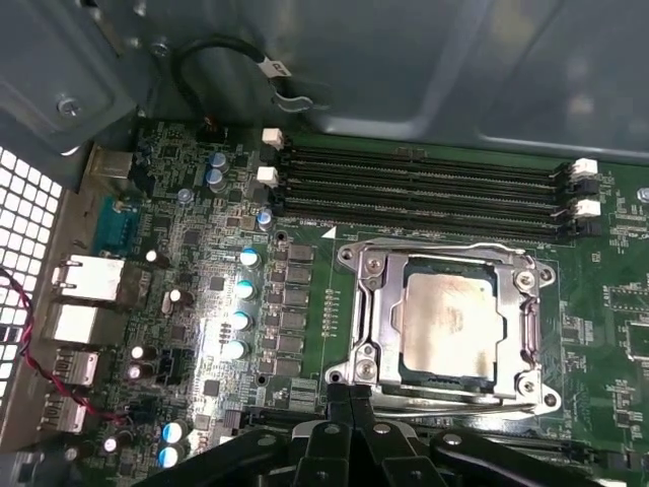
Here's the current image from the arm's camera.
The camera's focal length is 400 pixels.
quick q: the locking lever located at (446,413) under 4.6 in from the cam? No
quick q: the cpu cover located at (527,329) under 13 in from the cam? Yes
quick q: the motherboard located at (305,305) under 4 in from the cam? No
quick q: point (304,138) under 4.7 in from the cam? No
quick q: point (334,287) under 4 in from the cam? No
